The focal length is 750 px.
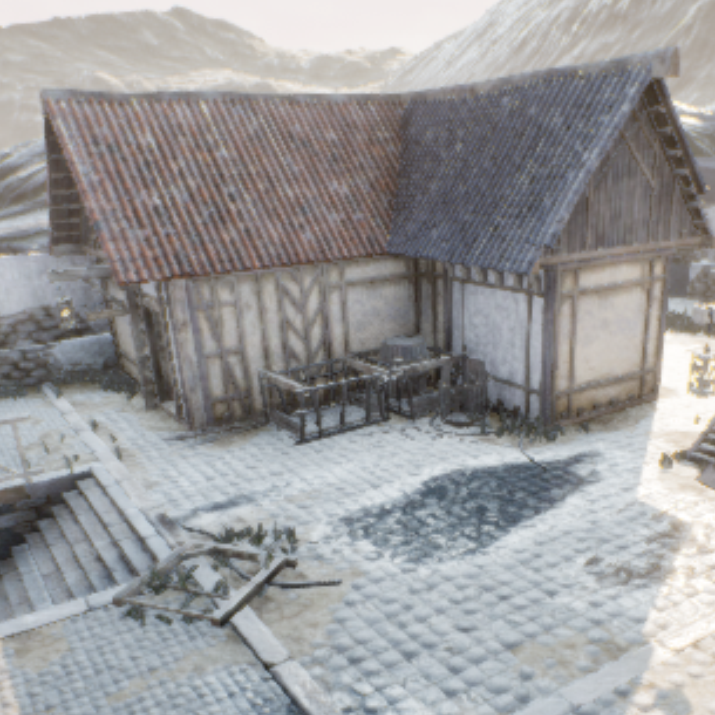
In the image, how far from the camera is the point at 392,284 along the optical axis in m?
16.4

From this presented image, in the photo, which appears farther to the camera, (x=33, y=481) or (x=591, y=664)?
(x=33, y=481)

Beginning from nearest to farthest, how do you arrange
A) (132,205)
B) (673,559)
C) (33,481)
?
(673,559) → (33,481) → (132,205)

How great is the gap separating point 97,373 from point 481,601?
13.2m

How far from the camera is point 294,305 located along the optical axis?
50.3ft

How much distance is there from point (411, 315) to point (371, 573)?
27.8ft

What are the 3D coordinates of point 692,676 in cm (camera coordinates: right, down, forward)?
(330, 312, 667)

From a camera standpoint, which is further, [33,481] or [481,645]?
[33,481]

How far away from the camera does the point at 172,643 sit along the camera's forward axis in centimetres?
802

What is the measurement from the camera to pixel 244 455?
1345cm

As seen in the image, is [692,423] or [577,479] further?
[692,423]

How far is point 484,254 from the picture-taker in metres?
13.4

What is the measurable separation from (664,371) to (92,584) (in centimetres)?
1298

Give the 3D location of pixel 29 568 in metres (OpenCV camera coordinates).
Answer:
(-5.23, 3.47, 12.14)

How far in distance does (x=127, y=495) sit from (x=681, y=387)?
11.3m

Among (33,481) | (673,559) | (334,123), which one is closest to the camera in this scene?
(673,559)

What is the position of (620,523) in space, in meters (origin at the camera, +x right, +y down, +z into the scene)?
(3.66, 2.32, 9.89)

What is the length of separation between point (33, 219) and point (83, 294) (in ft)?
39.5

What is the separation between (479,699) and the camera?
662 cm

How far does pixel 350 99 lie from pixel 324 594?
12.8 metres

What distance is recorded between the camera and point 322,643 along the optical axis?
304 inches

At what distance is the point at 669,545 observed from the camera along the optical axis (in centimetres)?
922

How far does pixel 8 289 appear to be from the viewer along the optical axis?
18.8 metres
